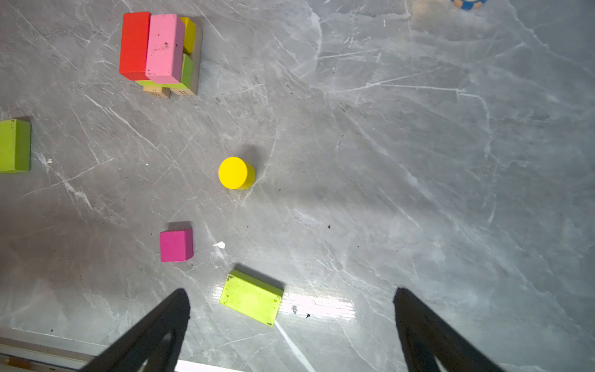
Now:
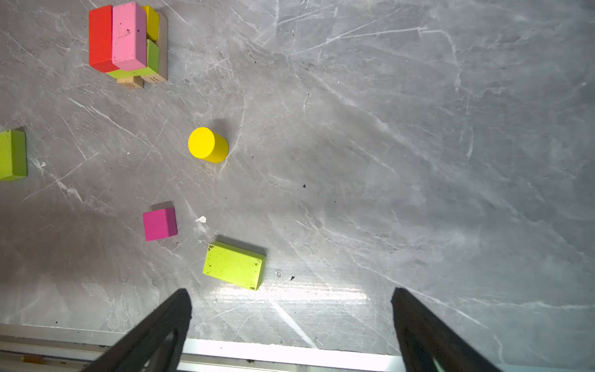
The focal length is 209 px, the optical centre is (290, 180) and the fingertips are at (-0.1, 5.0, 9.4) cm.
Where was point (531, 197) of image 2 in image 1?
[541, 269]
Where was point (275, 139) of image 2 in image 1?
[305, 175]
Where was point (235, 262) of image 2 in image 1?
[253, 296]
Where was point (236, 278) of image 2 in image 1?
[253, 312]
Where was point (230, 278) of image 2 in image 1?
[247, 311]
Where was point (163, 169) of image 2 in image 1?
[184, 187]
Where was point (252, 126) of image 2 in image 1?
[282, 158]
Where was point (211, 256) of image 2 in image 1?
[229, 286]
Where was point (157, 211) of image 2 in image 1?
[176, 232]
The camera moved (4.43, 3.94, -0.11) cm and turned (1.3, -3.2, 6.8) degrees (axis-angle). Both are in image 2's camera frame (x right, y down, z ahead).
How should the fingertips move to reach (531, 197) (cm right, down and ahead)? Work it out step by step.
Same point in image 1: (541, 269)
Lens distortion: small
Without the rotation = (541, 269) rotated by (-1.3, 3.2, -6.8) degrees = (584, 248)
Disparity in x = 584 - 531 = 53 px
Pixels from centre = 584 - 290 = 294 px
Depth = (focal length × move right - pixels from centre × move ahead) / disparity = (209 × 4.43 - 294 × (-0.11)) / 53 = (925.87 - (-32.34)) / 53 = 958.21 / 53 = 18.1 cm
Right of the camera = (x - centre x) × depth / focal length = (531 - 290) × 18.1 / 209 = 20.9 cm
Down from the camera = (y - centre y) × depth / focal length = (197 - 180) × 18.1 / 209 = 1.5 cm
From the fingertips = (right, down, depth) - fingertips = (20.9, 1.5, 18.1) - (-0.1, 5.0, 9.4) = (21.0, -3.5, 8.7) cm
Would closing now pinch that exact spot? no
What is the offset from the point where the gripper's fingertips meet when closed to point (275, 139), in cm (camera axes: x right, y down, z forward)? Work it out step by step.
Same point in image 1: (305, 175)
Lens distortion: small
Without the rotation = (305, 175) rotated by (-1.3, 3.2, -6.8) degrees = (316, 177)
Disparity in x = 316 - 275 = 41 px
Pixels from centre = 316 - 290 = 26 px
Depth = (focal length × move right - pixels from centre × move ahead) / disparity = (209 × 4.43 - 26 × (-0.11)) / 41 = (925.87 - (-2.86)) / 41 = 928.73 / 41 = 22.7 cm
Right of the camera ≈ -1.6 cm
Down from the camera ≈ -4.2 cm
From the fingertips = (right, down, depth) - fingertips = (-1.6, -4.2, 22.7) - (-0.1, 5.0, 9.4) = (-1.5, -9.2, 13.3) cm
Would closing now pinch that exact spot? no
